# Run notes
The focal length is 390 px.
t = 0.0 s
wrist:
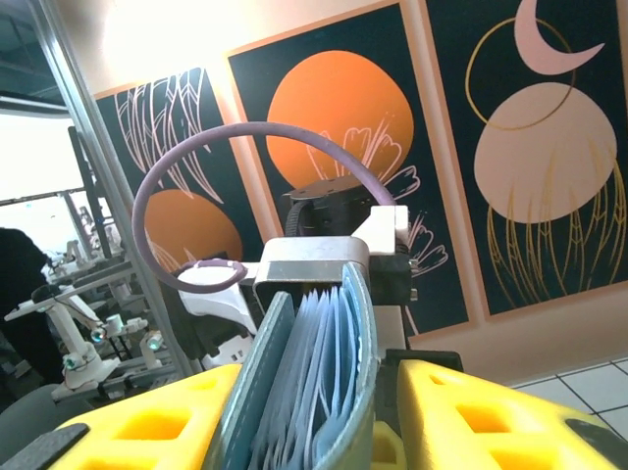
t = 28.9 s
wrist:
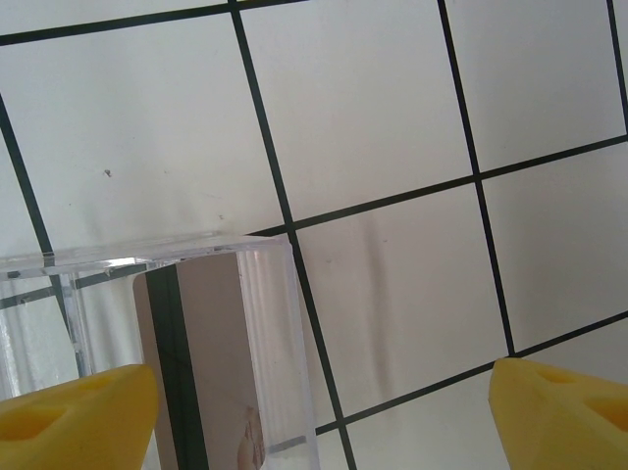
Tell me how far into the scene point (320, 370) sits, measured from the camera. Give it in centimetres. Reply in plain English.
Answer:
Around 18.6 centimetres.
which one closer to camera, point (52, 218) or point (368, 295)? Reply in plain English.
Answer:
The closer one is point (52, 218).
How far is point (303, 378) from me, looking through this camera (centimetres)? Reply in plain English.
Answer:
18.4 centimetres, roughly.
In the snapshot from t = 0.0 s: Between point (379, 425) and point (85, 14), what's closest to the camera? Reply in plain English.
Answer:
The nearer one is point (379, 425).
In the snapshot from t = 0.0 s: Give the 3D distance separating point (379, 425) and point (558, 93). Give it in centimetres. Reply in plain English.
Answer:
Around 74.6 centimetres, point to point.
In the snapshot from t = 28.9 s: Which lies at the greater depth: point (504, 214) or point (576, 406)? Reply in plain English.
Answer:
Point (504, 214) is the farther one.
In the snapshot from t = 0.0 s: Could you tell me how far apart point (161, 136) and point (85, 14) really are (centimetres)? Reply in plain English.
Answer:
Just about 23.3 centimetres.
